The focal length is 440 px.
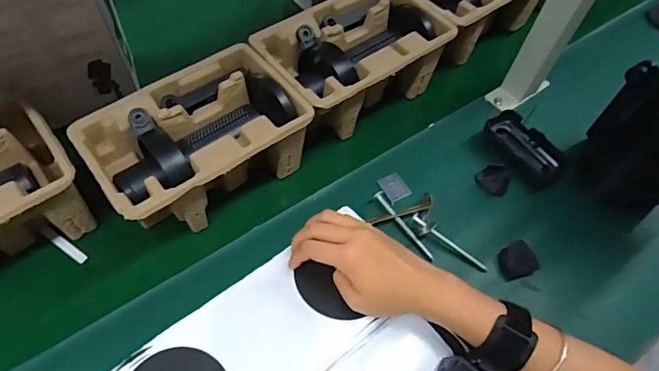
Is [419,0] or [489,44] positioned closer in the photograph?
[419,0]

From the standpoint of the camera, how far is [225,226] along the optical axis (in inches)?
21.06

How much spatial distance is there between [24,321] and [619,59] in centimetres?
85.6

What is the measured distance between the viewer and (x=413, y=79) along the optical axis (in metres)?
0.607

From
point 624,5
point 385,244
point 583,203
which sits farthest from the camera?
point 624,5

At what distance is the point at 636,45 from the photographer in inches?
27.02

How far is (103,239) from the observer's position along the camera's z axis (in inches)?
19.52

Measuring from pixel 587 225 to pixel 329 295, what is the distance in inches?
13.46

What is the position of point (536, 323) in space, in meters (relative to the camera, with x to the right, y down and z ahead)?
(0.179, 0.120, 0.387)

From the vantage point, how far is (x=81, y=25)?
0.487 m

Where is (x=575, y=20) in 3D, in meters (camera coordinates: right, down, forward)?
(0.280, -0.187, 0.529)

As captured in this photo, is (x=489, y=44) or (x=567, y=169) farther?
(x=489, y=44)

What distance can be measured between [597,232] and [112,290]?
0.574 metres

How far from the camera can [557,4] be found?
21.03 inches

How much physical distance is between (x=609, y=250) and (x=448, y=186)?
7.82 inches

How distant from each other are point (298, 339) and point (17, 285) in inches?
12.84

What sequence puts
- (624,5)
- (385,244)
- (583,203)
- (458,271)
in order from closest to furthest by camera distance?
(385,244)
(458,271)
(583,203)
(624,5)

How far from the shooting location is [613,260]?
0.523m

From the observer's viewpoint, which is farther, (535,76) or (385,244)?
(535,76)

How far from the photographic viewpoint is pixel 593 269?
51.8 cm

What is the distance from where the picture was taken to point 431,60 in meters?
0.592

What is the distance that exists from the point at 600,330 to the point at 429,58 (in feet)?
1.215

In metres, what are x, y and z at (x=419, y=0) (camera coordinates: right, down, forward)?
(0.116, -0.240, 0.596)
